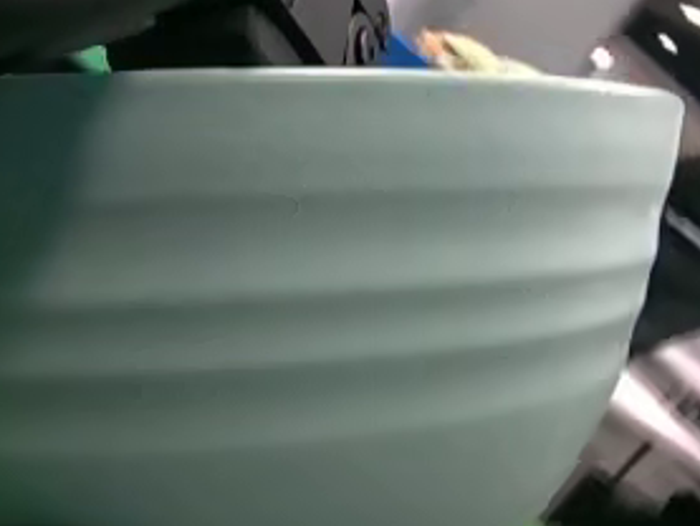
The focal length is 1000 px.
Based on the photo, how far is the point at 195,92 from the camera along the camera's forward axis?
0.268ft

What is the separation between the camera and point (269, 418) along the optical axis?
9.7 centimetres

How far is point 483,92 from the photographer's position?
9.6 cm

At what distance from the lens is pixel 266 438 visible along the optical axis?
3.87 inches

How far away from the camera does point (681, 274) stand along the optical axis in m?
2.031

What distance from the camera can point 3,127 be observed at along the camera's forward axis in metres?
0.078

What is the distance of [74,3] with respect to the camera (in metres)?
0.063

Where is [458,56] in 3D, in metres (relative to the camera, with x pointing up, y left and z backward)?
(0.243, -0.125, -1.189)

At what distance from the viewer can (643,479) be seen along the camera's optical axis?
366.3cm

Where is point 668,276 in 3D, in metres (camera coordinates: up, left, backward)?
(-0.028, -0.627, -2.043)

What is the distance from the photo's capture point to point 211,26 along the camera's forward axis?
0.103 metres

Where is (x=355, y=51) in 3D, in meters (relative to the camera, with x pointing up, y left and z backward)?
(0.026, 0.000, -0.122)
